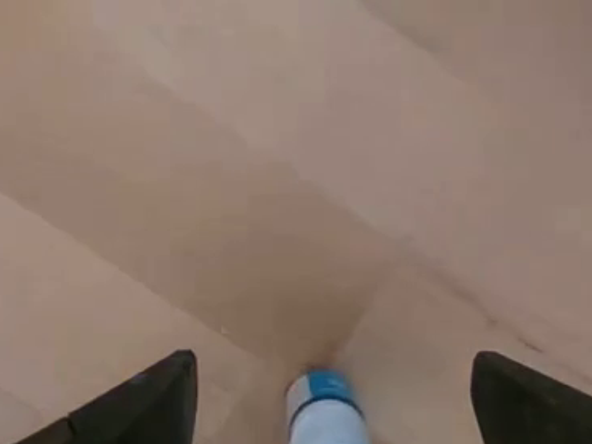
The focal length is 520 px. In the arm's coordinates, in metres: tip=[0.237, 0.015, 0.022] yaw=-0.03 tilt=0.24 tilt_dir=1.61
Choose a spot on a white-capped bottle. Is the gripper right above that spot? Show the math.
White-capped bottle: pixel (328, 435)
Where the gripper would land: (341, 343)
Offset right in the image ~ -0.005 m
Offset up in the image ~ -0.012 m
Image right, in the arm's axes = (cos(yaw), sin(yaw)) = (cos(-0.03), sin(-0.03)) = (1.000, -0.030)
Image up, in the arm's axes = (-sin(yaw), cos(yaw)) = (0.030, 1.000)
Move = offset right * image right + offset up * image up = -0.005 * (1.000, -0.030) + (-0.012) * (0.030, 1.000) = (-0.005, -0.012) m
Target = tip + move = (0.237, 0.015) + (-0.005, -0.012) = (0.232, 0.003) m
Length of the move = sqrt((-0.005)**2 + (-0.012)**2) = 0.013 m
Lined up (within 0.02 m)? 0.013 < 0.02, so yes
